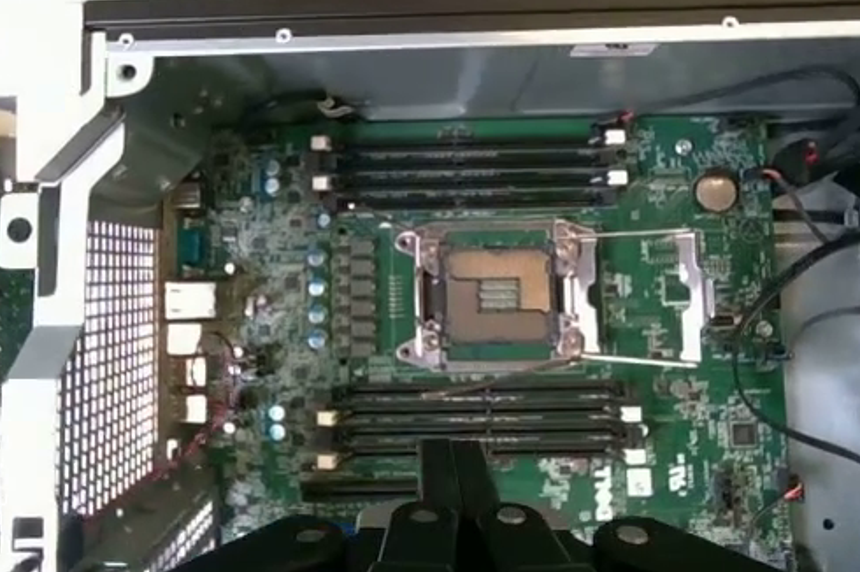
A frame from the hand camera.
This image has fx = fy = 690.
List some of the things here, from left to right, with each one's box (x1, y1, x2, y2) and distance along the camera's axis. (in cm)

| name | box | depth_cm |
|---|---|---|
| green motherboard | [168, 118, 792, 567] | 35.0 |
| black RAM slot | [300, 475, 418, 504] | 34.5 |
| black RAM slot | [333, 189, 616, 212] | 36.1 |
| black RAM slot | [333, 375, 630, 400] | 34.9 |
| black RAM slot | [335, 151, 627, 175] | 36.2 |
| black RAM slot | [335, 135, 621, 156] | 36.2 |
| black RAM slot | [337, 168, 611, 195] | 36.1 |
| black RAM slot | [340, 412, 623, 439] | 34.7 |
| black RAM slot | [340, 393, 618, 416] | 34.7 |
| black RAM slot | [340, 177, 614, 202] | 36.1 |
| black RAM slot | [344, 432, 621, 456] | 34.5 |
| CPU socket | [395, 221, 598, 374] | 35.5 |

